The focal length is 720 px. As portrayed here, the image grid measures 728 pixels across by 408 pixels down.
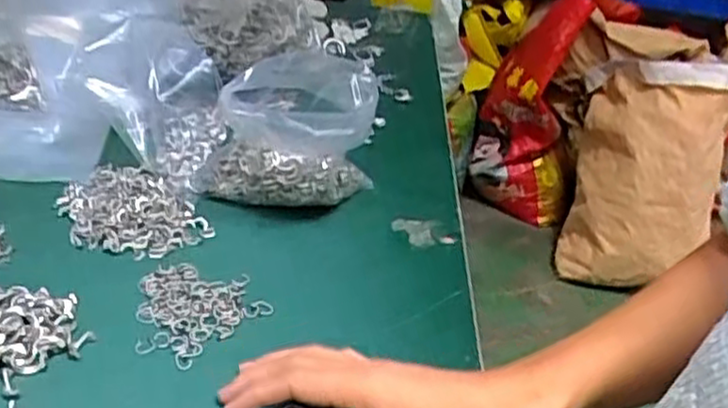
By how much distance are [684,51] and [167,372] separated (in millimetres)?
1697

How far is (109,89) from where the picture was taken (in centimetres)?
54.8

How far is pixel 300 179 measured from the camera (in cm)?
51.8

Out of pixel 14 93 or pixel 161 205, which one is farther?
pixel 14 93

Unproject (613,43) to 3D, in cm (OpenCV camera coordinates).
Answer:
(55.2, -35.5, 168.2)

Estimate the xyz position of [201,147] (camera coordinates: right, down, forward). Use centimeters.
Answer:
(-13.2, -4.6, 58.3)

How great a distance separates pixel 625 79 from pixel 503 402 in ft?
4.899

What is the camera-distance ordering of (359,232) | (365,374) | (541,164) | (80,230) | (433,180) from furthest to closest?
(541,164) → (433,180) → (359,232) → (80,230) → (365,374)

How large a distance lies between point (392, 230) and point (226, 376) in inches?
7.50

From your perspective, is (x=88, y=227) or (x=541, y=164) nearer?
(x=88, y=227)

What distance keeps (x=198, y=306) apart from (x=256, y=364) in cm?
7.4

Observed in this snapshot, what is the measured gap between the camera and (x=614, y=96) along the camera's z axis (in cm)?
173.0

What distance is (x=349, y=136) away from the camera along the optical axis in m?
0.497

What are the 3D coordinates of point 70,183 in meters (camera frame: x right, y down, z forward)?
(-0.217, -0.015, 0.521)

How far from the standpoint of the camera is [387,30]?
0.865 meters

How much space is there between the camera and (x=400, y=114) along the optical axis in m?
0.704

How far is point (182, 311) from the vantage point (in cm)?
43.2

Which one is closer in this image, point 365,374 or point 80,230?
point 365,374

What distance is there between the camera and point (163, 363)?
40.2 cm

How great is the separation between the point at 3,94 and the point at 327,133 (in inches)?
12.27

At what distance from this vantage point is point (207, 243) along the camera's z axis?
0.497 metres

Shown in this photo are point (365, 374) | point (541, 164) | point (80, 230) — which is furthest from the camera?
point (541, 164)

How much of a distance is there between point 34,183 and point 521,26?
1.677 meters
